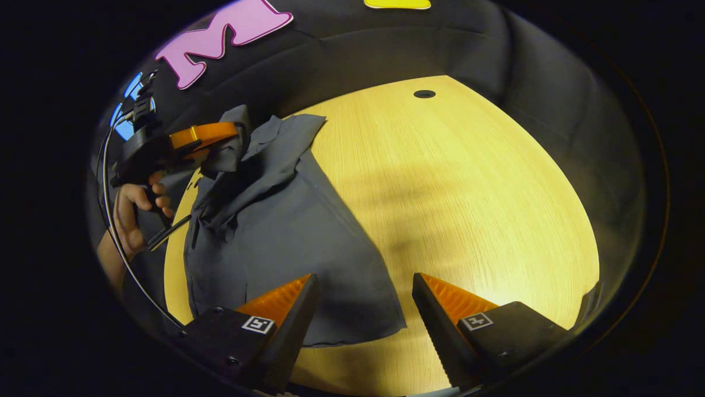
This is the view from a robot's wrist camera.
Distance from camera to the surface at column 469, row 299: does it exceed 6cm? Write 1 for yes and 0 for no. 1
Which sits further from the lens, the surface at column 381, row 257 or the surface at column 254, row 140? The surface at column 254, row 140 is further away.
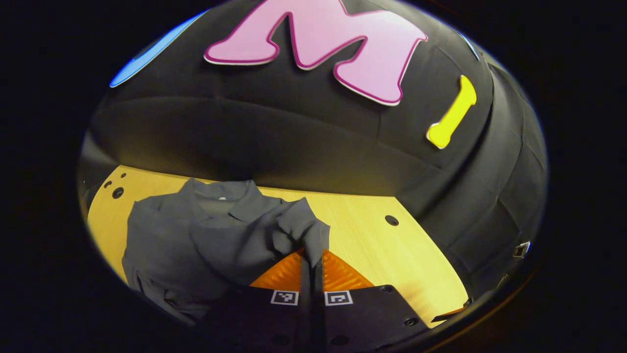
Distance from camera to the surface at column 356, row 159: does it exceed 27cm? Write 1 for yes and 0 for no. 1
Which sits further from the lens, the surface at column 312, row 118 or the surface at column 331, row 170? The surface at column 331, row 170 is further away.
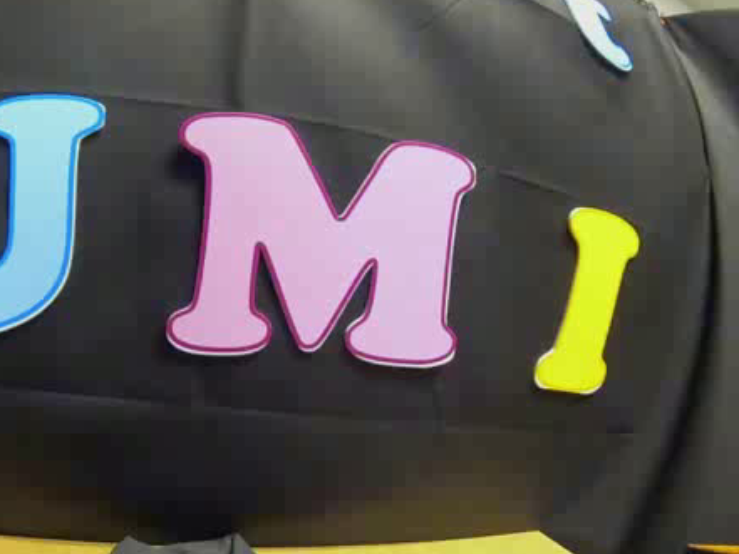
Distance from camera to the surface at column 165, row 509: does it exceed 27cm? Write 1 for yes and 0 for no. 1
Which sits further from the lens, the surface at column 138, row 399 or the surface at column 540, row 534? The surface at column 540, row 534 is further away.
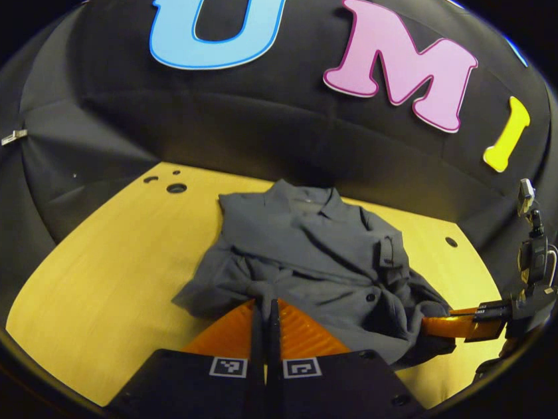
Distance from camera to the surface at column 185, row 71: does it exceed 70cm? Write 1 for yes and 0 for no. 0
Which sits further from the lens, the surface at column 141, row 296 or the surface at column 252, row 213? The surface at column 252, row 213 is further away.
